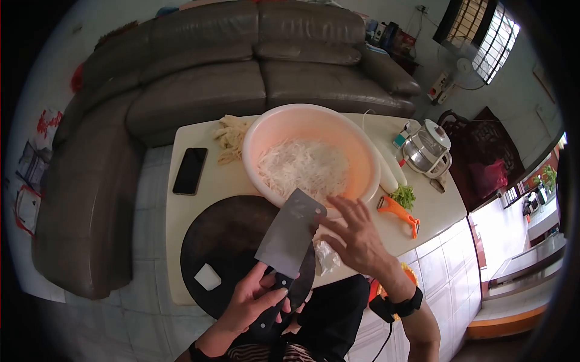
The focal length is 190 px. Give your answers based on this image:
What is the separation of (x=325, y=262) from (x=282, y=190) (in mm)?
213

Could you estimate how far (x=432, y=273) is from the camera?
2.942 ft

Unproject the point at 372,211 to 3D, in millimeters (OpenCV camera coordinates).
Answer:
(254, 61, 522)

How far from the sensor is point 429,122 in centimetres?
51.6

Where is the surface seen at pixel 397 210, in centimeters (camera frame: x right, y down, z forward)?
(33.3, 6.0, 49.9)

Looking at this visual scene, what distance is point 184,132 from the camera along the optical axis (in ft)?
1.83

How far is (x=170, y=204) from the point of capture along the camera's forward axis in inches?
17.61

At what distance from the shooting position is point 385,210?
514 millimetres

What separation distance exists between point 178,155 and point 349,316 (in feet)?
2.29

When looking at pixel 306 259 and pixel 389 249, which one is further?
pixel 389 249

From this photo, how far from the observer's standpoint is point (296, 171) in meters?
0.51

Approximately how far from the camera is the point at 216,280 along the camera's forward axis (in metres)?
0.32

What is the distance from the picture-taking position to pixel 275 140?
562 millimetres

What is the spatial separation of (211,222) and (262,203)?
0.13 m

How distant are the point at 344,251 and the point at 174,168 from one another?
0.52 m

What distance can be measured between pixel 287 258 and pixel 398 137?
67.5 cm

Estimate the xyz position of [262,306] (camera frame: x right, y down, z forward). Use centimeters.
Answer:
(-3.8, 16.6, 22.8)

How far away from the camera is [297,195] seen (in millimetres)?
384

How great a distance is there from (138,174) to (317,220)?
1241 mm
